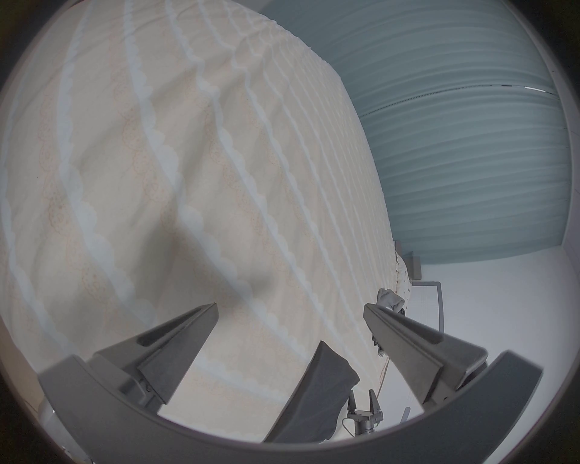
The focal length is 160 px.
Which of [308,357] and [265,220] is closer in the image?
[265,220]

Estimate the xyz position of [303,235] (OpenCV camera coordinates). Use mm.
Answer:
(22, 5, 239)

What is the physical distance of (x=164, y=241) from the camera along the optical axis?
0.334ft

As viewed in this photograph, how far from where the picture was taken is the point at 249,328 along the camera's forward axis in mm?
150

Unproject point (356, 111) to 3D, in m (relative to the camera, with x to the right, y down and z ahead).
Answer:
(0.580, -1.033, 1.063)

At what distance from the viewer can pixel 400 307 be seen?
0.57m

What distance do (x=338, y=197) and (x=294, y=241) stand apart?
197 millimetres

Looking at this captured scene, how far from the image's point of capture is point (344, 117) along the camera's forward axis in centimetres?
56.6

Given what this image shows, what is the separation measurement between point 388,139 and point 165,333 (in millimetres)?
1593

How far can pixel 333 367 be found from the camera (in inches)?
9.85

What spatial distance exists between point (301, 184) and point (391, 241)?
117.9cm

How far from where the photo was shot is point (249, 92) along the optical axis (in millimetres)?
176

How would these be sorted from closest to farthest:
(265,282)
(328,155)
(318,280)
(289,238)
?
(265,282), (289,238), (318,280), (328,155)

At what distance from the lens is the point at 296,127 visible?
0.840 ft

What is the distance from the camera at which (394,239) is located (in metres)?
1.55

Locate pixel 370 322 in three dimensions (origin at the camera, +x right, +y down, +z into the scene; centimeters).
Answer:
(5.0, 5.6, 8.1)

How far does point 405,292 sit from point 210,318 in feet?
5.00

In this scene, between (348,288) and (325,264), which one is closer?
(325,264)

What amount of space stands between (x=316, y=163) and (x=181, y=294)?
0.999 feet

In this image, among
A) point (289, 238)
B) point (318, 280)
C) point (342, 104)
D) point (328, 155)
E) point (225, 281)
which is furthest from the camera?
point (342, 104)

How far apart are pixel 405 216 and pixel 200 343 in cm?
178.4

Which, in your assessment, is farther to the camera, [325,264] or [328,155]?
[328,155]

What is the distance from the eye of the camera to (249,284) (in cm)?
16.0
